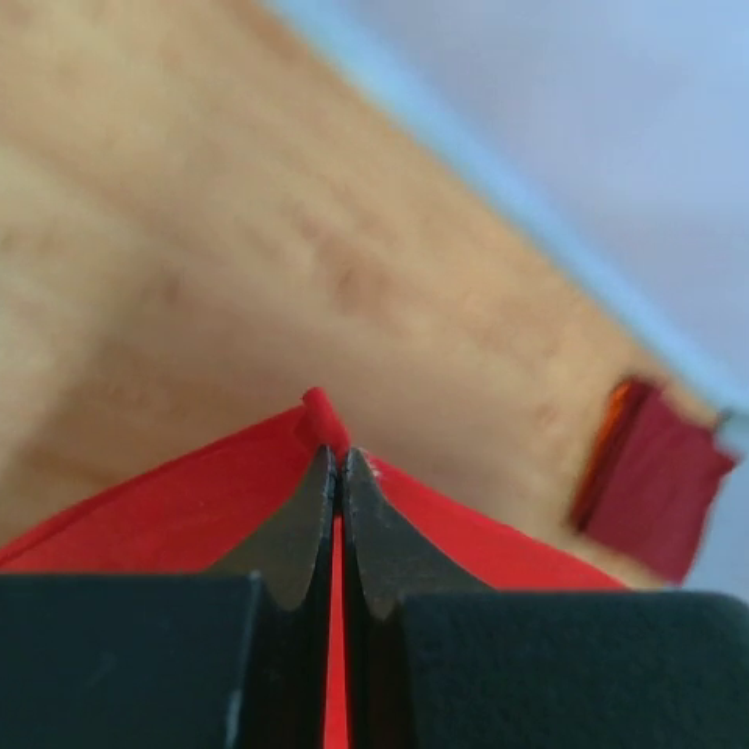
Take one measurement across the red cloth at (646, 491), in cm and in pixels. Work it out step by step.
True size ≈ 19.7 cm
Edge pixels: (621, 551), (680, 415)
Size in pixels = √((680 - 621)² + (551 - 415)²) = 148 px
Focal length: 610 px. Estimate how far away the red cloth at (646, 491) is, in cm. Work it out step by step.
Distance from the camera = focal length · true size / size in pixels = 610 · 19.7 / 148 = 81.2 cm
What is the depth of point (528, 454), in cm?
70.7
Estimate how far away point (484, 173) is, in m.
0.628
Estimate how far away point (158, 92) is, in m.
0.455
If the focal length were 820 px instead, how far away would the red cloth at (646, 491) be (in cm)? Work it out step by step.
Distance from the camera = focal length · true size / size in pixels = 820 · 19.7 / 148 = 109.1 cm
